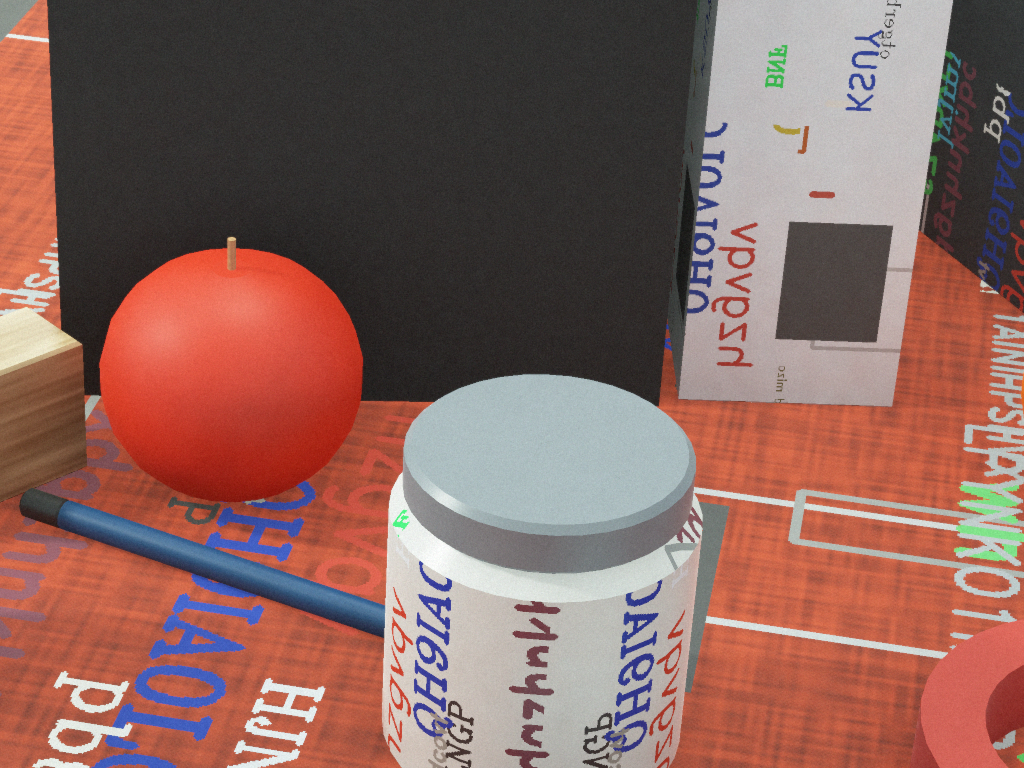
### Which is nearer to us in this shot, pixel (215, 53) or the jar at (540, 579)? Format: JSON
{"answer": "jar at (540, 579)"}

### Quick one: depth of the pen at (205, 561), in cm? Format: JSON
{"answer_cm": 78.1}

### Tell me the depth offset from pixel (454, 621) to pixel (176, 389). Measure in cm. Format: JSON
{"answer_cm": 11.1}

